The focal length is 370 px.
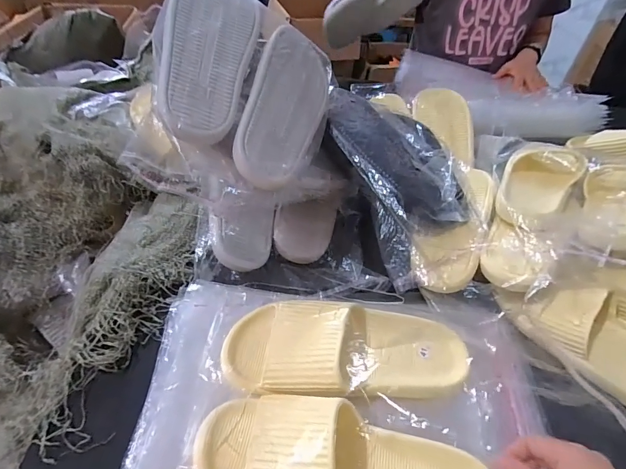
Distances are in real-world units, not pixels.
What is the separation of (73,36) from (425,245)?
1048 mm

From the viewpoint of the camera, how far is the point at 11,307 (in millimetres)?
530

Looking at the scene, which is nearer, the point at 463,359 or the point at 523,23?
the point at 463,359

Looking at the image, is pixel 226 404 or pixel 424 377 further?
pixel 424 377

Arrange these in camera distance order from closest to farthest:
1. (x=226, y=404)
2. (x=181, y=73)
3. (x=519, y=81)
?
(x=226, y=404) → (x=181, y=73) → (x=519, y=81)

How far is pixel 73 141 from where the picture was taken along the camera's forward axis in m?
0.579

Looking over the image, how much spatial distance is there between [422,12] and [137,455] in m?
1.217

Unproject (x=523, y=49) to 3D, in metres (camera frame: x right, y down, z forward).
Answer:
(0.603, -0.532, 1.061)

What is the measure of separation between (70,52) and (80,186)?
2.006 ft

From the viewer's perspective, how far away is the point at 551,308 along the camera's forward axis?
471 mm

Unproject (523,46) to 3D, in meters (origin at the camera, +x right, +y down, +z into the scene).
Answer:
(0.614, -0.548, 1.074)

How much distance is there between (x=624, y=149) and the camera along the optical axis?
0.665m

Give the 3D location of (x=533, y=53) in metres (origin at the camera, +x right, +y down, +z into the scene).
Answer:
(0.632, -0.517, 1.056)

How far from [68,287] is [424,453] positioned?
53.5cm

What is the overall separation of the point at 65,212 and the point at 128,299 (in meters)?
0.267

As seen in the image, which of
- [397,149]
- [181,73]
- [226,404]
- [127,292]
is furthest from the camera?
[397,149]

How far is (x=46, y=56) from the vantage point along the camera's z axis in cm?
93.3

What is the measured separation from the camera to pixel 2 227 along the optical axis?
1.815 feet

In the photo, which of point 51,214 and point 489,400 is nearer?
point 489,400

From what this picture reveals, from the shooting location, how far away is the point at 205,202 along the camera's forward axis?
15.73 inches

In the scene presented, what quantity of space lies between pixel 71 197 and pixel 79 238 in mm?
68

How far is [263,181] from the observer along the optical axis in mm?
418

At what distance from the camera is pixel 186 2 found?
44.8 cm
